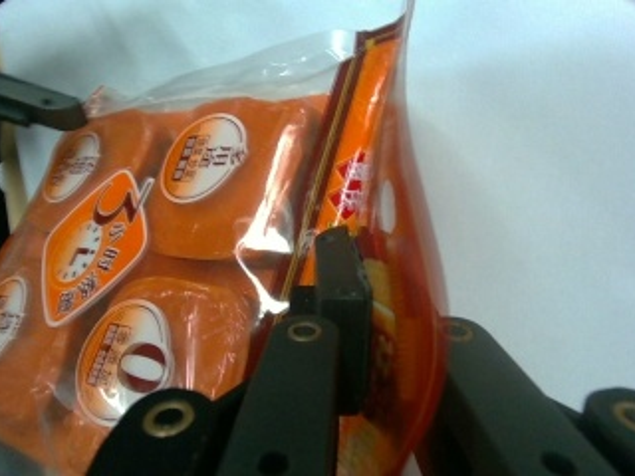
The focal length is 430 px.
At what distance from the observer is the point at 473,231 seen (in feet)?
0.455

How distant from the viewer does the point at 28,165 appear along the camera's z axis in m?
0.235

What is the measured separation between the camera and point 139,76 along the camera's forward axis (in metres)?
0.234

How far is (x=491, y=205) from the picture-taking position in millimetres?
140

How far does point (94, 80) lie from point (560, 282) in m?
0.257

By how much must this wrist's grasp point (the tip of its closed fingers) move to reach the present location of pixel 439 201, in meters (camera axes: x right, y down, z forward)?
(0.033, -0.019, 0.034)

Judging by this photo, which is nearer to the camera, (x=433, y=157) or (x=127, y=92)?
(x=433, y=157)

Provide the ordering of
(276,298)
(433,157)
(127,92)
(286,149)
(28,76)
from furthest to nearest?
1. (28,76)
2. (127,92)
3. (433,157)
4. (286,149)
5. (276,298)

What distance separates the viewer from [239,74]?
20.2cm

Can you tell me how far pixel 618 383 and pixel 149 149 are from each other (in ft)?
0.551

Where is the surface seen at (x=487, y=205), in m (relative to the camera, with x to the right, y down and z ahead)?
(0.055, -0.011, 0.141)

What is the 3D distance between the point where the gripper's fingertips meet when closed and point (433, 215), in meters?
0.047

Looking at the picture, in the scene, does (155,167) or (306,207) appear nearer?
(306,207)

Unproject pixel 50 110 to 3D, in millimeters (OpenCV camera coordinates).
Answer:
(-105, -51, 169)

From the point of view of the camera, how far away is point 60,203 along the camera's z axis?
0.172 m

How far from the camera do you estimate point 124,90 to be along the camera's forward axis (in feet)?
0.767

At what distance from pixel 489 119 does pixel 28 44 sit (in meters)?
0.306

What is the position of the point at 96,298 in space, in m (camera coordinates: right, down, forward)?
(-0.074, 0.020, 0.143)

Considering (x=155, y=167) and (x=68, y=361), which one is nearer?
(x=68, y=361)

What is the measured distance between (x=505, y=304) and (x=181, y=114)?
136 mm

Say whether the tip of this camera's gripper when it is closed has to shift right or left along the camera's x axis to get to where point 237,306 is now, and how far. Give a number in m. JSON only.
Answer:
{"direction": "left", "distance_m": 0.028}

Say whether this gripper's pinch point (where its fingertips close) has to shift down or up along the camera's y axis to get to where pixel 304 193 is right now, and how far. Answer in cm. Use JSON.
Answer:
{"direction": "up", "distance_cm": 1.9}

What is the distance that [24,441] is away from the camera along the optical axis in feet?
0.382

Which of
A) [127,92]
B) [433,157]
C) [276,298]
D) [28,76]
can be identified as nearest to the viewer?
[276,298]

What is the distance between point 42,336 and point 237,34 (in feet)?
0.543

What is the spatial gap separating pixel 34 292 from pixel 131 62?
14.8 centimetres

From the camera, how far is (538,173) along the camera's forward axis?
139 mm
